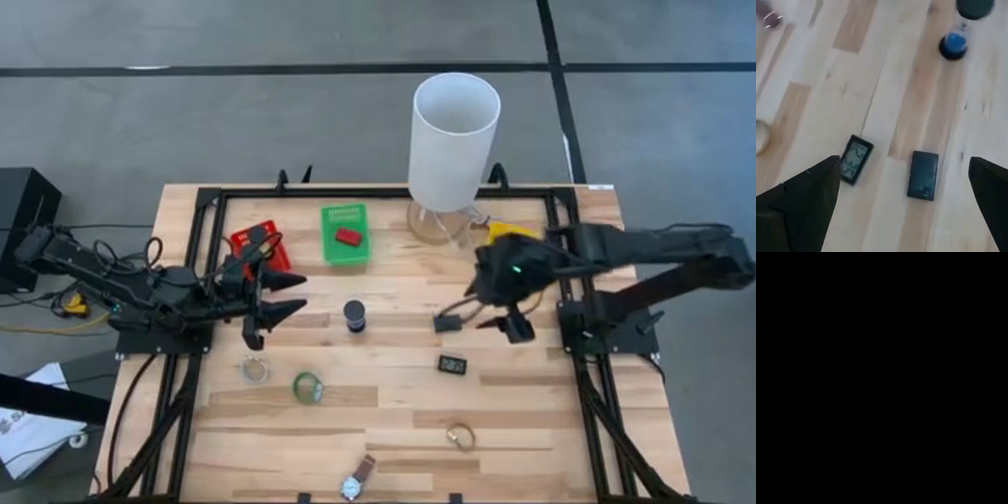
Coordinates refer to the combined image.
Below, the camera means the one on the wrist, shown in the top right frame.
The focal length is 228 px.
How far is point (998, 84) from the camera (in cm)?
35.3
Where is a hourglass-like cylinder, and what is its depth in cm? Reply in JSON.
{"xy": [957, 35], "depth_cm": 34.5}
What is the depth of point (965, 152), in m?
0.327
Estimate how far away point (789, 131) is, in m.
0.334
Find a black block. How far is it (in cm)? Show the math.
Pixel: (924, 176)
Edge pixels: (920, 199), (926, 152)
Apparent span = sqrt((926 - 920)**2 + (199 - 152)**2) = 47 px
Physical span ~ 6.2 cm
Depth = focal length * physical span / apparent span = 228 * 6.2 / 47 = 30.1 cm
